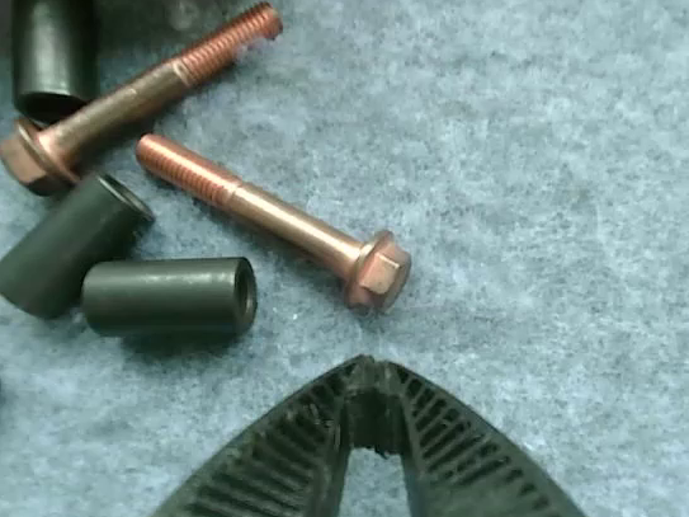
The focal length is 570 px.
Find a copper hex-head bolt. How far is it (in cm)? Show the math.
Position in the image: (39, 156)
Opposite edges: (9, 169), (234, 60)
Span in pixels = √((234 - 9)² + (169 - 60)²) = 250 px
True span ≈ 5.8 cm
Depth = focal length · true span / span in pixels = 570 · 5.8 / 250 = 13.2 cm
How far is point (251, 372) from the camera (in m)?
0.138
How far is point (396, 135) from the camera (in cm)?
14.7
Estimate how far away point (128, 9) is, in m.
0.154
